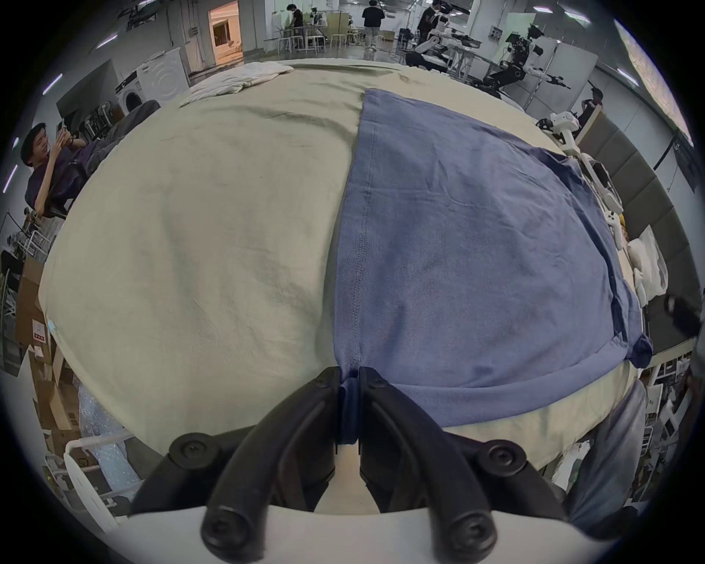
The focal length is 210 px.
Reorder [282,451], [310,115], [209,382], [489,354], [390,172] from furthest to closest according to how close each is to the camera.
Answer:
[310,115], [390,172], [489,354], [209,382], [282,451]

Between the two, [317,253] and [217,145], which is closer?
[317,253]

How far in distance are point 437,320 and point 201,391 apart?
16.4cm

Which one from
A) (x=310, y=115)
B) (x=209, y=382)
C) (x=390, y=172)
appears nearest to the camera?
(x=209, y=382)

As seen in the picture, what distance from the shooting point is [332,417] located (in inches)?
3.14

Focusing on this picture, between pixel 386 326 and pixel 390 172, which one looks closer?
pixel 386 326

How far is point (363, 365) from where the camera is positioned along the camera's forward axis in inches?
4.56

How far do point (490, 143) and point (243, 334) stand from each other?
0.392m

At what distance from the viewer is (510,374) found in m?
0.119

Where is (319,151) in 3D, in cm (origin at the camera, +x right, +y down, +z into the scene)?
(-3.5, -13.8, 18.8)

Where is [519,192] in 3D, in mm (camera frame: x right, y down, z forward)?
(204, -111, 185)

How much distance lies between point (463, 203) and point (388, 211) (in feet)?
0.251

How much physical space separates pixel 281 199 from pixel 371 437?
175 millimetres

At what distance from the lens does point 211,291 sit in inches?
4.92

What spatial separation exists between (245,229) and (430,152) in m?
0.205

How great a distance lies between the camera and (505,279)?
0.476 ft

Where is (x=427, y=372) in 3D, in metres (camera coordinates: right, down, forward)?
(0.048, 0.057, 0.119)

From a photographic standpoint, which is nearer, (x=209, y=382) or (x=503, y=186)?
(x=209, y=382)

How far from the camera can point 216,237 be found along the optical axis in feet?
0.463

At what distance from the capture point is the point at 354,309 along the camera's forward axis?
0.128 metres

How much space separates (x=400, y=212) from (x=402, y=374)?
0.120 m

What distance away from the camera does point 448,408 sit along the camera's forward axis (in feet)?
0.368

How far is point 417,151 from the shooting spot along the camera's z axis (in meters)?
0.192
